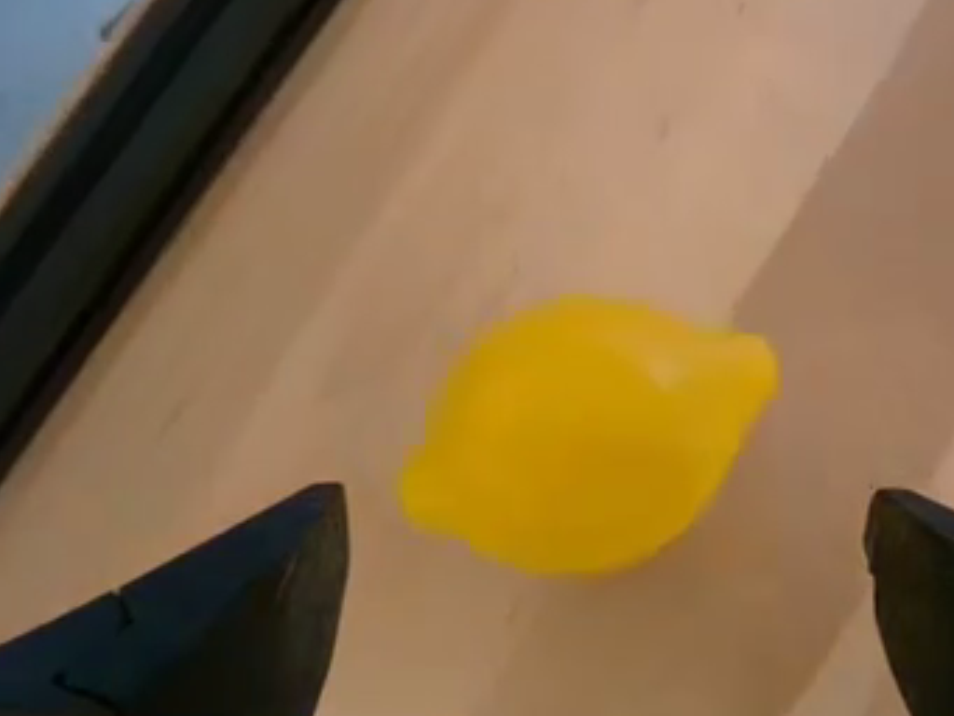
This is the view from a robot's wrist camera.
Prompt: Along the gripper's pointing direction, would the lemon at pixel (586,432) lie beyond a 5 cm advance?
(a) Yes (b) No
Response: (b) No

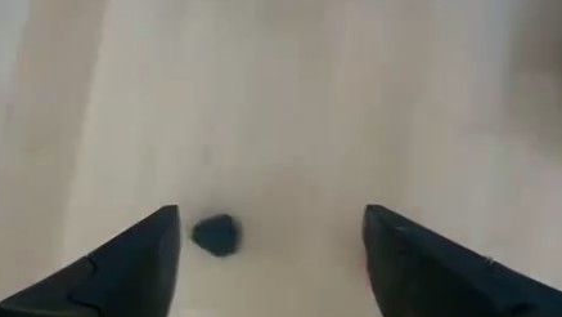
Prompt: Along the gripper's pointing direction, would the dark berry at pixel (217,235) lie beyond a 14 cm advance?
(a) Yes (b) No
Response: (b) No

